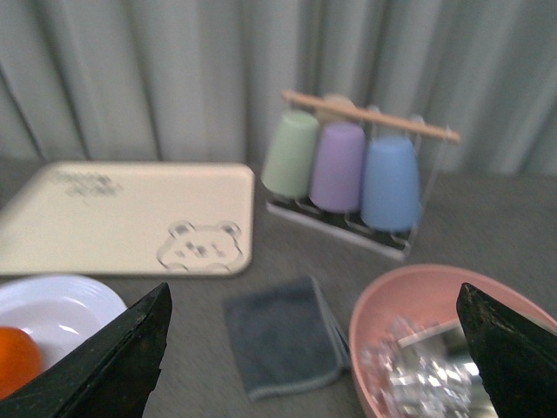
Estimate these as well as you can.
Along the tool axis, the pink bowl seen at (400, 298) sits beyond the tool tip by 0.195 meters.
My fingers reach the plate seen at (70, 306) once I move 0.248 meters to the left, 0.221 meters down and 0.212 meters forward.
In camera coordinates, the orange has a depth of 0.311 meters.
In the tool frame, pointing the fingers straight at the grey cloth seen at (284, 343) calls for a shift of 0.003 meters to the left and 0.245 meters down.
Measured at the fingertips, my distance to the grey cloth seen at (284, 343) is 0.306 meters.
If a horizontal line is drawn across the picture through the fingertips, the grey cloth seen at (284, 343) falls below it.
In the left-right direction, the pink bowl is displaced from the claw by 0.120 meters to the right.
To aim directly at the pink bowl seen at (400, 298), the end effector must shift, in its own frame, down.
